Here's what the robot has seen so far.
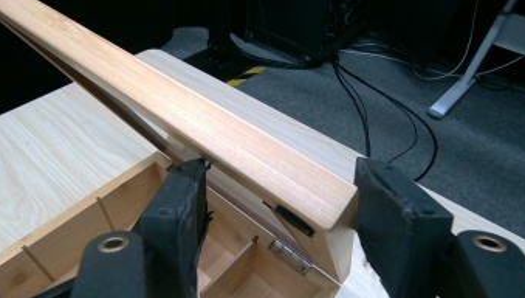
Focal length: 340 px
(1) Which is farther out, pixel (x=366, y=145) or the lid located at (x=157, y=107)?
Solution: pixel (x=366, y=145)
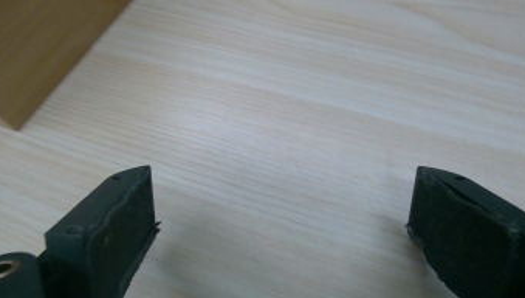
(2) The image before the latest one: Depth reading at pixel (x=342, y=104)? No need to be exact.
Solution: 1.5 m
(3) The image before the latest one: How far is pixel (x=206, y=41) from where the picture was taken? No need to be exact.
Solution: 1.8 m
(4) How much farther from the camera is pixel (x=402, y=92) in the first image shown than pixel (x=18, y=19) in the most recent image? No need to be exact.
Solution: 1.5 m
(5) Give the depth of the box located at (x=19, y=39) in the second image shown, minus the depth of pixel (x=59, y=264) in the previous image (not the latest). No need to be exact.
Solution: -0.2 m
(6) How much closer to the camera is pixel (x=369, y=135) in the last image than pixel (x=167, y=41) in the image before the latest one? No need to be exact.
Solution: 1.5 m
